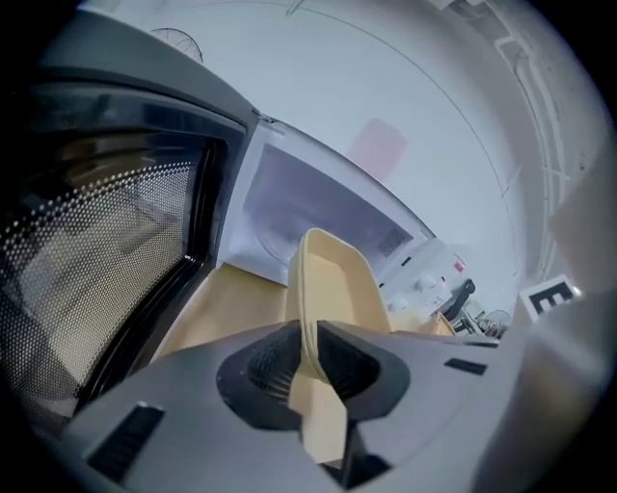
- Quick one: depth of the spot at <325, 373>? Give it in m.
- 0.093 m
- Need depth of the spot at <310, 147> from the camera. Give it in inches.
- 6.4 in
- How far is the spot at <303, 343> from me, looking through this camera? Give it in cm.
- 10.2 cm
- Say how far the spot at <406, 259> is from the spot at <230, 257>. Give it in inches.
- 13.9 in
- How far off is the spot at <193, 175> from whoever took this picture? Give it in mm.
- 114 mm
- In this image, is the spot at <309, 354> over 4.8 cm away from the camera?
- Yes
